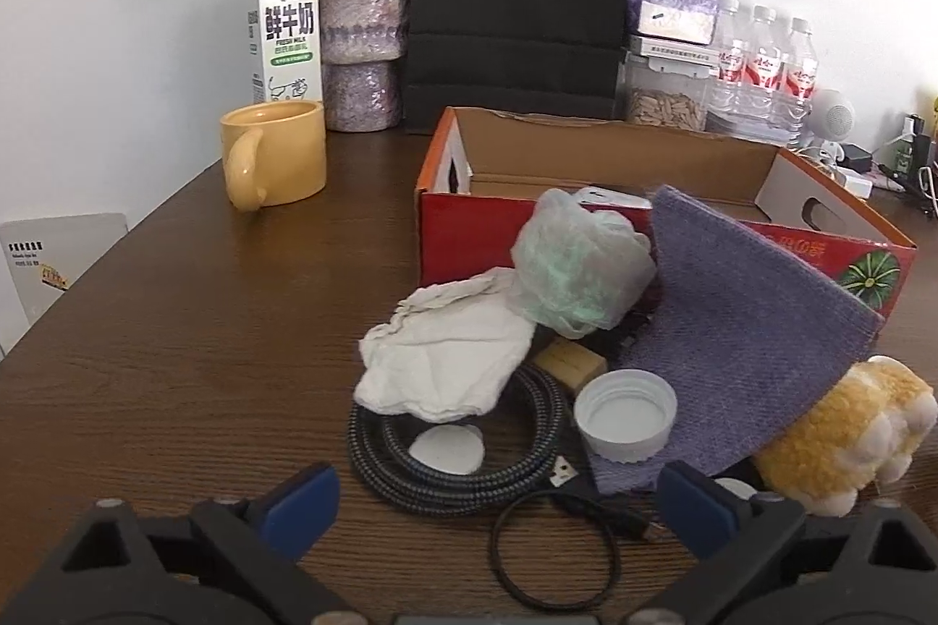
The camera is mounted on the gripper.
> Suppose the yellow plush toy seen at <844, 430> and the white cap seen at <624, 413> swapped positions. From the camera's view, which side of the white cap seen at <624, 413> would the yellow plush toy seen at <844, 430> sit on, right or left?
Left.
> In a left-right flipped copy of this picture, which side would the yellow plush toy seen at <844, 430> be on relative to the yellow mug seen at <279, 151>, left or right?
Left.
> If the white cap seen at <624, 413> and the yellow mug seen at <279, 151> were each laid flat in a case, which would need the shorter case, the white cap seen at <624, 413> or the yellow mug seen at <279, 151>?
The white cap.
